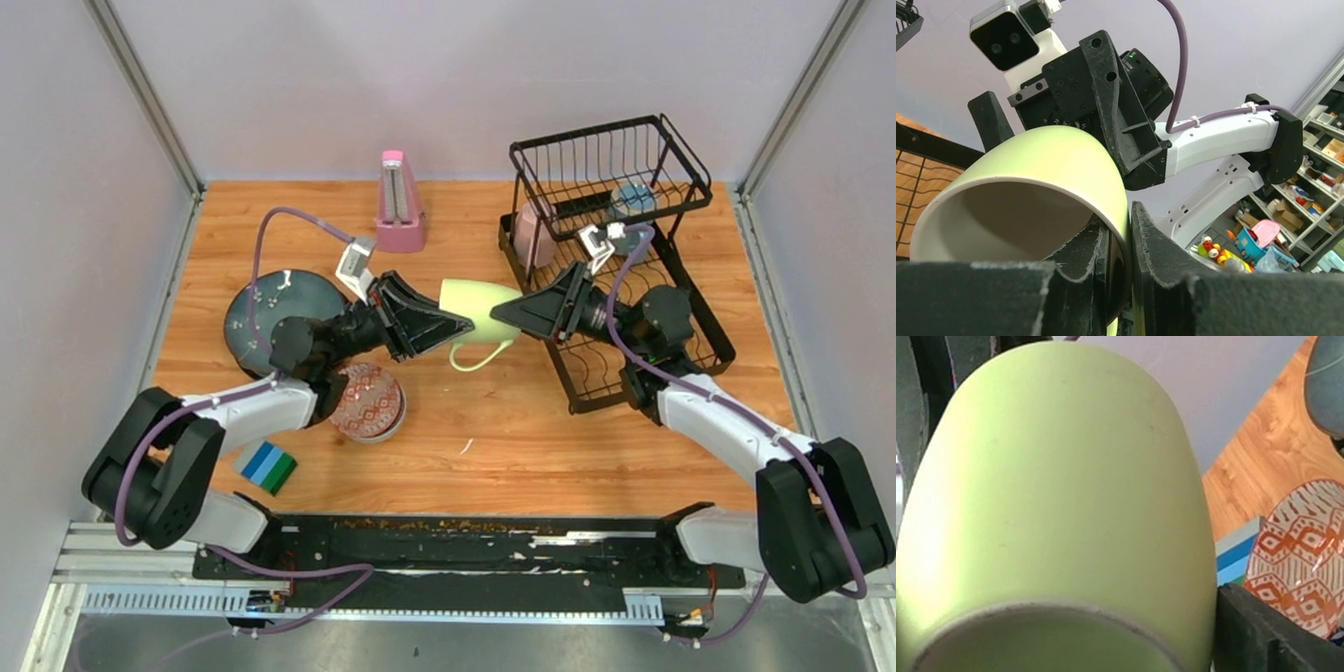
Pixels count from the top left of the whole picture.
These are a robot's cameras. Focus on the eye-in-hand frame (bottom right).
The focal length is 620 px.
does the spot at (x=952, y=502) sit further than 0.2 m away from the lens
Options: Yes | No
No
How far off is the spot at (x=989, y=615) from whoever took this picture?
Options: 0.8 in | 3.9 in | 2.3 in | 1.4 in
3.9 in
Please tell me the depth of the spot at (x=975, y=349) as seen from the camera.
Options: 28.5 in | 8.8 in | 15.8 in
8.8 in
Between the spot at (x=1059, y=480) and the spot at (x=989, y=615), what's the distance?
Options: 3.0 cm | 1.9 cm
3.0 cm
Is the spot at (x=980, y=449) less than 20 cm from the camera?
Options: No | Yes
Yes
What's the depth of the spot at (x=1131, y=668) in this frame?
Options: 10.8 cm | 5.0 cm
10.8 cm
